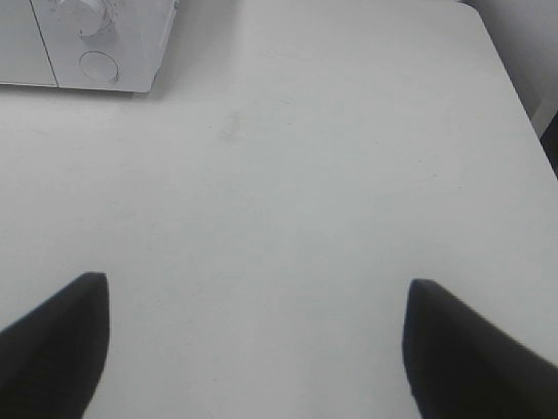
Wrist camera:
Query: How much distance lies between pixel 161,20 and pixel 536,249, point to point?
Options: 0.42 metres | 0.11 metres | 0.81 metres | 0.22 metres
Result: 0.42 metres
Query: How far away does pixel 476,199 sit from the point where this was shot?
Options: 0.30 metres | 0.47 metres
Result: 0.47 metres
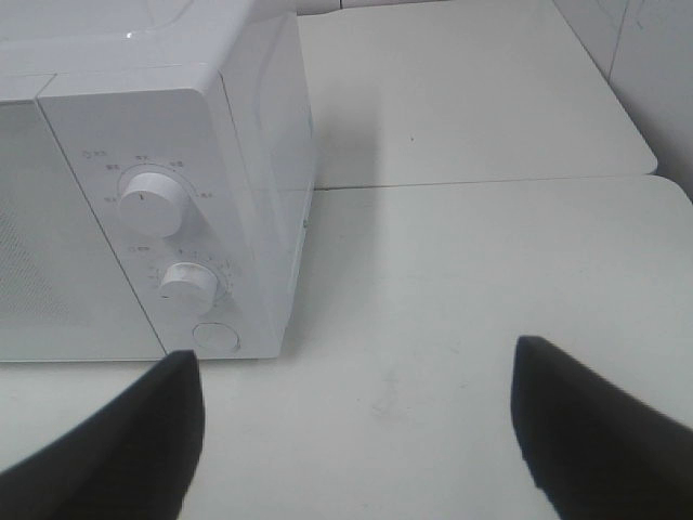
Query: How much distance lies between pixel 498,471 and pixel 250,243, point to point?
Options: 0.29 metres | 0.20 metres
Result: 0.20 metres
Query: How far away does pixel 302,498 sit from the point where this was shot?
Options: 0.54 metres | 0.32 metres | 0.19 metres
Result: 0.32 metres
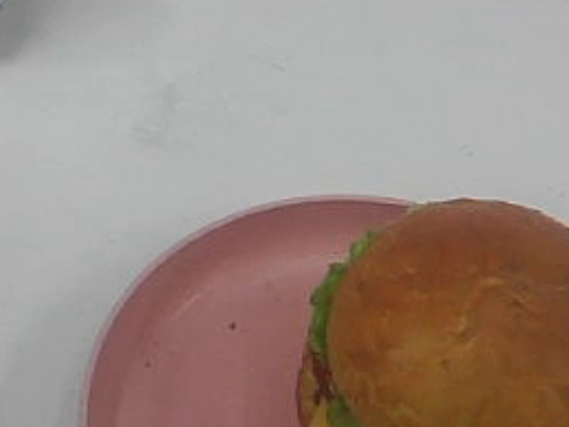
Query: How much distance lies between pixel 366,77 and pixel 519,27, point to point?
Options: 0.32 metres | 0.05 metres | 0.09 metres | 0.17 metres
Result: 0.09 metres
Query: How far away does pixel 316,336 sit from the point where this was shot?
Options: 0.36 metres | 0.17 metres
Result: 0.36 metres
